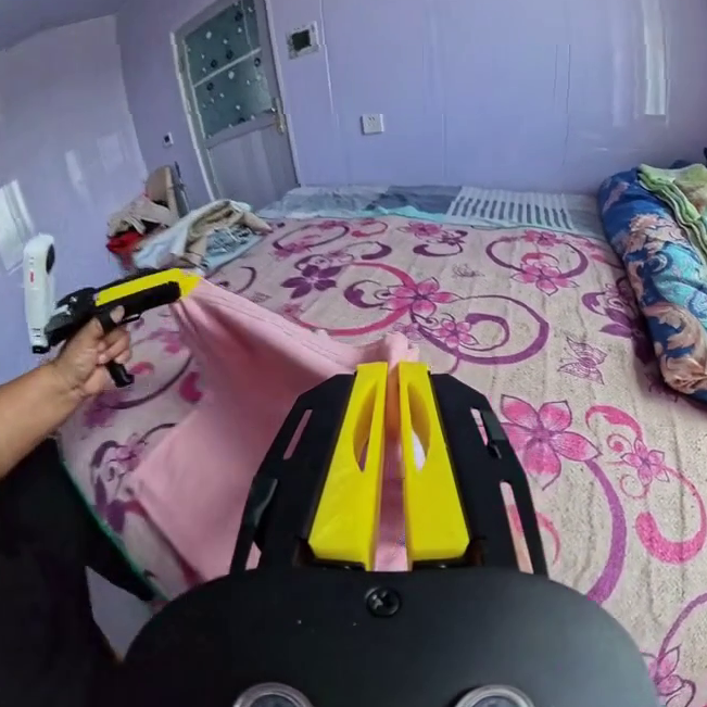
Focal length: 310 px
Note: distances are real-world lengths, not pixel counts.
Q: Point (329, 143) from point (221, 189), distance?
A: 1100 millimetres.
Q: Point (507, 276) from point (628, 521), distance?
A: 544 millimetres.
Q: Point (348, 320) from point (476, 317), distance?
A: 237 millimetres.
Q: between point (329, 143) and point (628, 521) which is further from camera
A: Point (329, 143).
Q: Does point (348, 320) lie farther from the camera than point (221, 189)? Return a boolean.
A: False
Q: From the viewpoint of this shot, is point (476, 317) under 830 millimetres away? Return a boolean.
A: True
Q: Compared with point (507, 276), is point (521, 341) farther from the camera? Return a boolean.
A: False
